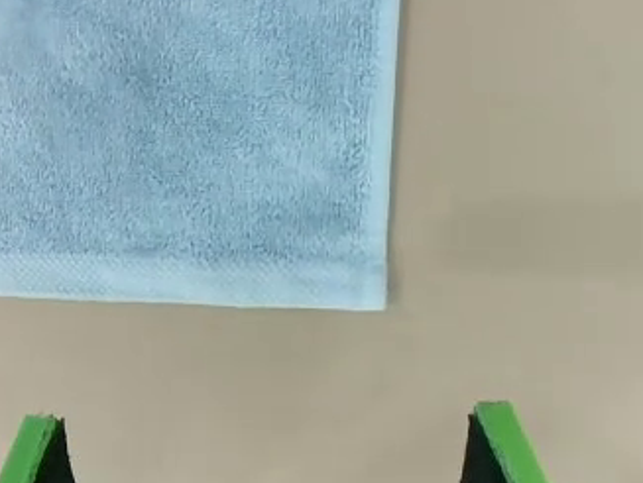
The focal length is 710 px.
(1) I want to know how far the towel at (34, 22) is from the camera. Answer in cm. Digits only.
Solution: 23
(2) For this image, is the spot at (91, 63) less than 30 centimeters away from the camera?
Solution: yes
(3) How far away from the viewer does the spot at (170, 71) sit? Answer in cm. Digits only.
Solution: 24
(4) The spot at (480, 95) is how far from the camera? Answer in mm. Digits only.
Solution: 235
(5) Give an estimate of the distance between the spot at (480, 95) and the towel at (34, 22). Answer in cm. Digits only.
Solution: 16
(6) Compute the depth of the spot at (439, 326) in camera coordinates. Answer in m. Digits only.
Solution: 0.26
